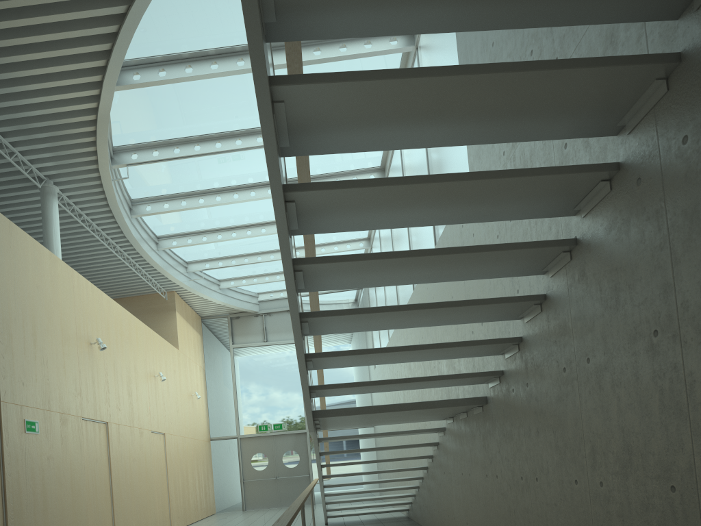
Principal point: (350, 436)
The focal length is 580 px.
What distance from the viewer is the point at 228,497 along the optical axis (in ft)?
54.5

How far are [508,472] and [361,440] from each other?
12249mm

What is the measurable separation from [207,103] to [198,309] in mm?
8708

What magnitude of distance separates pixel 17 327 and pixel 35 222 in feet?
12.2

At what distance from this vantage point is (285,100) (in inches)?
85.1

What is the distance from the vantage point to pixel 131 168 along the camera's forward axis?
8876mm

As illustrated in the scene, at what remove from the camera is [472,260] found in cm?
319

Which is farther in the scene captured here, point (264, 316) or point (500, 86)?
point (264, 316)

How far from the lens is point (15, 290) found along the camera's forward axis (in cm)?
644

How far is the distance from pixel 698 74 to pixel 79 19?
221 inches

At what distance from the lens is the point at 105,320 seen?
30.0ft

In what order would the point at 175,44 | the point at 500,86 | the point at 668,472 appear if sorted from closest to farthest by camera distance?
the point at 500,86
the point at 668,472
the point at 175,44

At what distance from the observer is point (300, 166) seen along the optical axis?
3.50m

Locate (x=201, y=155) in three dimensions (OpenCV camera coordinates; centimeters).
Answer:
(-215, -406, 839)

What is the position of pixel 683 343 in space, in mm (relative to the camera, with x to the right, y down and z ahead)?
(1298, -365, 2266)

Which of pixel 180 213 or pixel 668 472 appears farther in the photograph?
pixel 180 213

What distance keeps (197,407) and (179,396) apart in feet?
6.19

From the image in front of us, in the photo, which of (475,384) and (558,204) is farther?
(475,384)

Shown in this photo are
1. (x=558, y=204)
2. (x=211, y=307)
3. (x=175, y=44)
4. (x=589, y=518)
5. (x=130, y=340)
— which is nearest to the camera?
(x=558, y=204)

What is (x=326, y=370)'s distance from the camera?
1688 centimetres

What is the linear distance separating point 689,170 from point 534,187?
71 centimetres

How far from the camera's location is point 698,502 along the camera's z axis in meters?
2.26

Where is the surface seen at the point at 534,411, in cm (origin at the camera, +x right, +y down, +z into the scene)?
(124, -17, 393)
